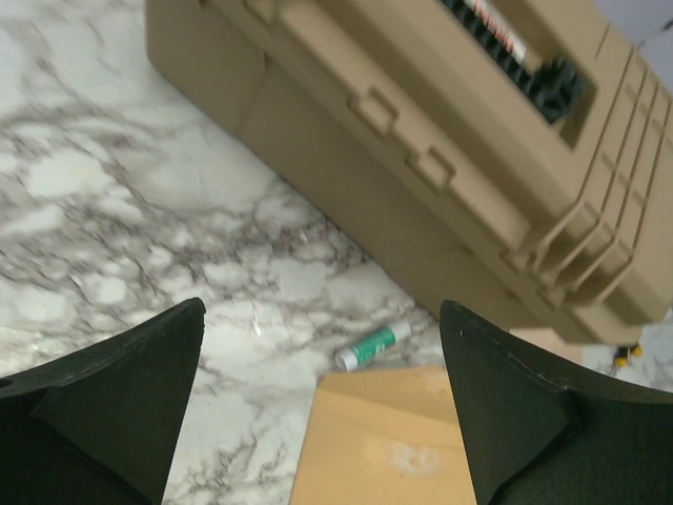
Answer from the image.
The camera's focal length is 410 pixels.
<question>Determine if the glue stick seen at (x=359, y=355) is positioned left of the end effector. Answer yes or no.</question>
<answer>no</answer>
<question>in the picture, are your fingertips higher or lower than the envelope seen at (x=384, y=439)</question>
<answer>In the picture, the fingertips appear higher than the envelope seen at (x=384, y=439).</answer>
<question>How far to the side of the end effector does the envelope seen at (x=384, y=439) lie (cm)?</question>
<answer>For the envelope seen at (x=384, y=439): 4.9 cm to the right.</answer>
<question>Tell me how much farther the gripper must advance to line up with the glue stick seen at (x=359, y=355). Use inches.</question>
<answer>3.8 in in the pointing direction.</answer>
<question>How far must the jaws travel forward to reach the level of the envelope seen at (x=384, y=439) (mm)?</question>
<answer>38 mm from the fingertips.</answer>
